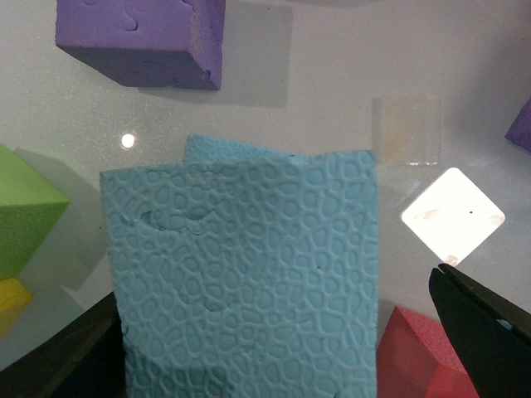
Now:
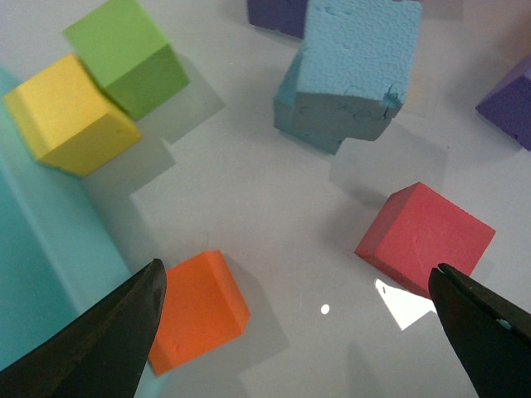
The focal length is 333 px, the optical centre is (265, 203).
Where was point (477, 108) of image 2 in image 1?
[507, 137]
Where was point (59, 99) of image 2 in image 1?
out of view
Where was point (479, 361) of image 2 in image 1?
on the gripper
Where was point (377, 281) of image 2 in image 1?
out of view
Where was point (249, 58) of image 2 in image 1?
[141, 138]
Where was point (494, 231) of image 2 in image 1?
out of view
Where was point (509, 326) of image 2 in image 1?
on the gripper
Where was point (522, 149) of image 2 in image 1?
out of view
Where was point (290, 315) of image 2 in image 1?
out of view
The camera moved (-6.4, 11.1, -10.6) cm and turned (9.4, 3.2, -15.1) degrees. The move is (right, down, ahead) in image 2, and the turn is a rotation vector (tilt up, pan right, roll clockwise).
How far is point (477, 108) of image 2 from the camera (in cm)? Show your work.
Match in image 1: (507, 137)
Lens distortion: small
With the camera's turn undone = (507, 137) rotated by (-9.4, -3.2, 15.1) degrees = (480, 253)
Shift in y = 253 − 108 = 145 px
Pixels from centre = 253 − 203 = 50 px
Depth = (focal length × move down − pixels from centre × move ahead) / shift = (333 × 11.1 − 50 × (-10.6)) / 145 = (3696.3 − (-530)) / 145 = 4226.3 / 145 = 29.1 cm
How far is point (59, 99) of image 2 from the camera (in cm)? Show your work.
Match in image 1: out of view, so can't triangulate
Depth by eye ≈ 24.2 cm
